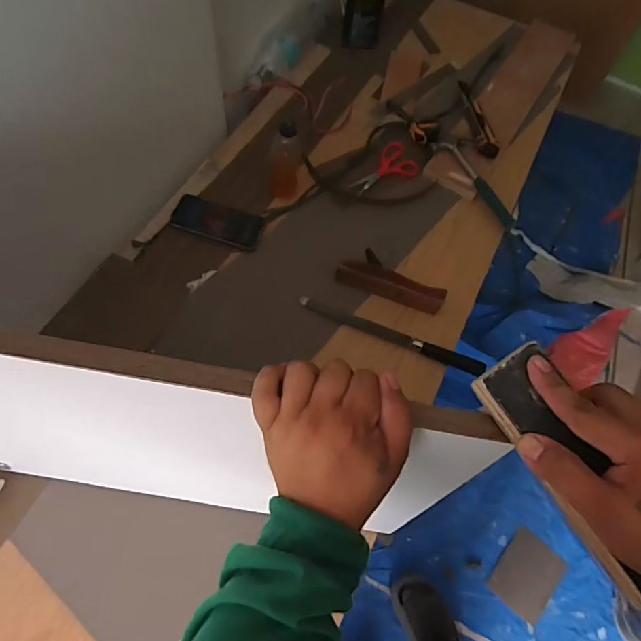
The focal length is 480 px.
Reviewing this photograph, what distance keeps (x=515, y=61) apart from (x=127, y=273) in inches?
42.20

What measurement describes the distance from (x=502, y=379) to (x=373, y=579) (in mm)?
1043

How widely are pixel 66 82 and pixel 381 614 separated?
1.249 m

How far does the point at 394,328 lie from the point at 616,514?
22.39 inches

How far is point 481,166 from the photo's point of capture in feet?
3.310

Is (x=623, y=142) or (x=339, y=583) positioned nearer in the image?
(x=339, y=583)

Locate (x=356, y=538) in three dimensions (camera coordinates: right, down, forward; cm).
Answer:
(2.4, 14.7, 31.9)

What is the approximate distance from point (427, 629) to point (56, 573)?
0.864m

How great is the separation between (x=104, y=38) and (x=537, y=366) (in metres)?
0.801

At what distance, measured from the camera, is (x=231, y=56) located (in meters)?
1.046

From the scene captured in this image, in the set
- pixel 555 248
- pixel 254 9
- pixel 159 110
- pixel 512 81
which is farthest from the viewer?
pixel 555 248

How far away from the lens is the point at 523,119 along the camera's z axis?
1.093m

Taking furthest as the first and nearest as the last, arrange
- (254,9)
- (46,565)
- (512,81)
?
(512,81) → (254,9) → (46,565)

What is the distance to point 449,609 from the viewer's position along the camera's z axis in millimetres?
1203

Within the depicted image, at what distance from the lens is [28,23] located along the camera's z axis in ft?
2.152

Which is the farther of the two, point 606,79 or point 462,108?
point 606,79

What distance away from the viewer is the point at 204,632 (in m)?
0.285

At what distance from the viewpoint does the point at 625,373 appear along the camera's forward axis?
5.047ft

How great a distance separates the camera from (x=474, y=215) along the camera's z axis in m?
0.955

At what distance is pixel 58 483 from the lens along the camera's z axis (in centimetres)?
64.9

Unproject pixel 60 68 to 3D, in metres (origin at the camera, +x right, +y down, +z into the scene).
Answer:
(-0.387, -0.375, 0.707)

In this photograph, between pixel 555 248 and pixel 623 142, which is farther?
pixel 623 142

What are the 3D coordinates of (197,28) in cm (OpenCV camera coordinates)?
(-21.9, -51.8, 84.5)
